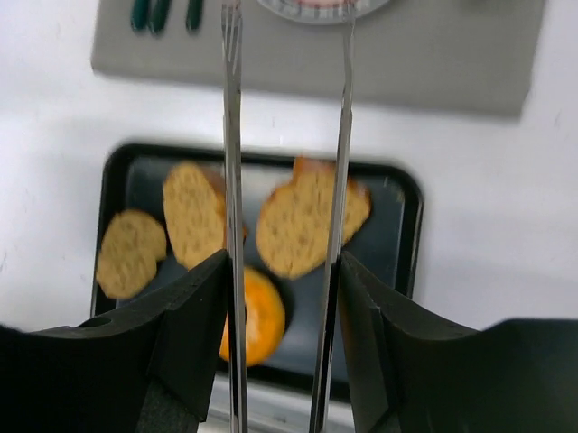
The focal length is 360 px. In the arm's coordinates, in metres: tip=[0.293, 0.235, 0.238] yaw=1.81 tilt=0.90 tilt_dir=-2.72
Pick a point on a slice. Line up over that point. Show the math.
Slice: pixel (293, 221)
Spot straight below the gripper: (340, 235)
Error right in the image: about -0.042 m
Error up in the image: about 0.014 m
Image right, in the arm's axes = (cos(yaw), sin(yaw)) = (cos(1.81), sin(1.81)) = (-0.237, 0.972)
Image up, in the arm's axes = (-sin(yaw), cos(yaw)) = (-0.972, -0.237)
Move = error right * image right + error up * image up = -0.042 * (-0.237, 0.972) + 0.014 * (-0.972, -0.237) = (-0.004, -0.044) m
New position = tip + move = (0.293, 0.235) + (-0.004, -0.044) = (0.289, 0.191) m
Distance to move = sqrt((-0.004)^2 + (-0.044)^2) = 0.044 m
Already lined up (within 0.02 m)? 0.044 >= 0.02, so no
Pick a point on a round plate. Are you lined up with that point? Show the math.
Round plate: pixel (321, 13)
Spot straight below the gripper: (340, 235)
Error right in the image: about -0.016 m
Error up in the image: about 0.217 m
Image right, in the arm's axes = (cos(yaw), sin(yaw)) = (cos(1.81), sin(1.81)) = (-0.237, 0.972)
Image up, in the arm's axes = (-sin(yaw), cos(yaw)) = (-0.972, -0.237)
Move = error right * image right + error up * image up = -0.016 * (-0.237, 0.972) + 0.217 * (-0.972, -0.237) = (-0.207, -0.067) m
New position = tip + move = (0.293, 0.235) + (-0.207, -0.067) = (0.086, 0.168) m
Distance to move = sqrt((-0.207)^2 + (-0.067)^2) = 0.218 m
Lined up (within 0.02 m)? 0.218 >= 0.02, so no
